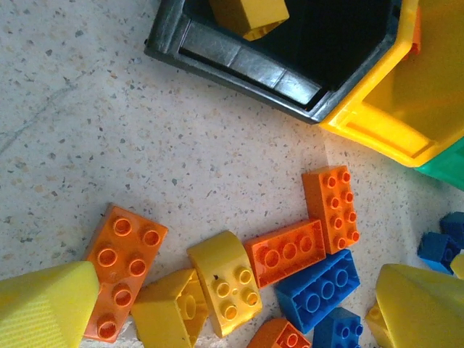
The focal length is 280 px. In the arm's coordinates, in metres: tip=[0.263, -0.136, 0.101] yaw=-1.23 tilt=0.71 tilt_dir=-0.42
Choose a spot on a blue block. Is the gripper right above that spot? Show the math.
Blue block: at (315, 290)
Where the gripper would land: (170, 238)
Offset right in the image ≈ 0.107 m
Offset up in the image ≈ -0.049 m
Image right, in the arm's axes = (cos(yaw), sin(yaw)) = (cos(-1.23), sin(-1.23)) = (0.334, -0.942)
Image up, in the arm's axes = (-sin(yaw), cos(yaw)) = (0.942, 0.334)
Move = offset right × image right + offset up × image up = 0.107 × (0.334, -0.942) + (-0.049) × (0.942, 0.334) = (-0.010, -0.117) m
Goal = tip + move = (0.263, -0.136) + (-0.010, -0.117) = (0.253, -0.253) m
Distance to move = √((-0.010)² + (-0.117)²) = 0.117 m
Lined up (within 0.02 m)? 0.117 ≥ 0.02, so no
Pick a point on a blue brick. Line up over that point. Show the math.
Blue brick: at (437, 250)
Where the gripper would land: (170, 238)
Offset right in the image ≈ 0.280 m
Offset up in the image ≈ -0.040 m
Image right, in the arm's axes = (cos(yaw), sin(yaw)) = (cos(-1.23), sin(-1.23)) = (0.334, -0.942)
Image up, in the arm's axes = (-sin(yaw), cos(yaw)) = (0.942, 0.334)
Move = offset right × image right + offset up × image up = 0.280 × (0.334, -0.942) + (-0.040) × (0.942, 0.334) = (0.056, -0.277) m
Goal = tip + move = (0.263, -0.136) + (0.056, -0.277) = (0.319, -0.413) m
Distance to move = √(0.056² + (-0.277)²) = 0.283 m
Lined up before moving (within 0.02 m)? 0.283 ≥ 0.02, so no
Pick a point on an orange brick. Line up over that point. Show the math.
Orange brick: at (280, 253)
Where the gripper would land: (170, 238)
Offset right in the image ≈ 0.083 m
Offset up in the image ≈ -0.020 m
Image right, in the arm's axes = (cos(yaw), sin(yaw)) = (cos(-1.23), sin(-1.23)) = (0.334, -0.942)
Image up, in the arm's axes = (-sin(yaw), cos(yaw)) = (0.942, 0.334)
Move = offset right × image right + offset up × image up = 0.083 × (0.334, -0.942) + (-0.020) × (0.942, 0.334) = (0.009, -0.085) m
Goal = tip + move = (0.263, -0.136) + (0.009, -0.085) = (0.272, -0.221) m
Distance to move = √(0.009² + (-0.085)²) = 0.085 m
Lined up before moving (within 0.02 m)? 0.085 ≥ 0.02, so no
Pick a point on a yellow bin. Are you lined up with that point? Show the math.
Yellow bin: at (403, 112)
Where the gripper would land: (170, 238)
Offset right in the image ≈ 0.229 m
Offset up in the image ≈ 0.098 m
Image right, in the arm's axes = (cos(yaw), sin(yaw)) = (cos(-1.23), sin(-1.23)) = (0.334, -0.942)
Image up, in the arm's axes = (-sin(yaw), cos(yaw)) = (0.942, 0.334)
Move = offset right × image right + offset up × image up = 0.229 × (0.334, -0.942) + 0.098 × (0.942, 0.334) = (0.169, -0.183) m
Goal = tip + move = (0.263, -0.136) + (0.169, -0.183) = (0.432, -0.319) m
Distance to move = √(0.169² + (-0.183)²) = 0.249 m
Lined up (within 0.02 m)? 0.249 ≥ 0.02, so no
